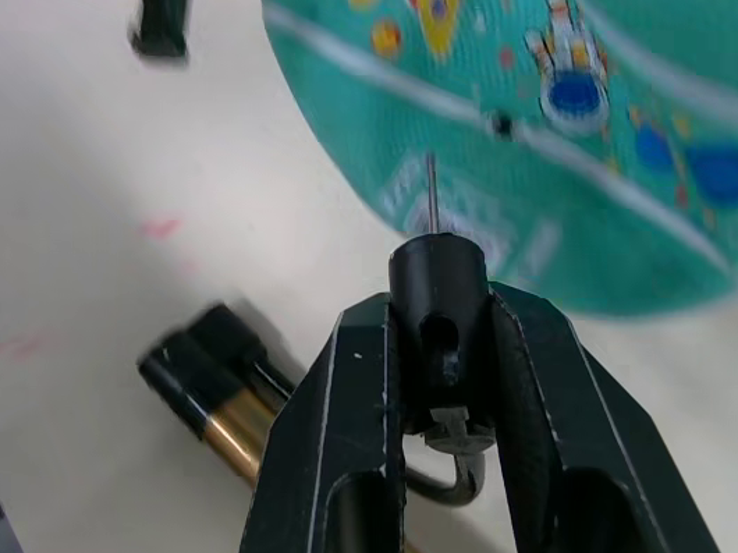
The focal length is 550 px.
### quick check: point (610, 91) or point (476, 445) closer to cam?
Point (476, 445).

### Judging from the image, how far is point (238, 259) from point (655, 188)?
About 17.8 centimetres.

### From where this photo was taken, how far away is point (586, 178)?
About 15.5 centimetres.

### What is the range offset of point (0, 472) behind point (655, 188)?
About 11.2 centimetres.

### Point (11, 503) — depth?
About 25.3 centimetres.

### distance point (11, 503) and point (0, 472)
About 1.5 centimetres.

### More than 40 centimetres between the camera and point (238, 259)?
No.

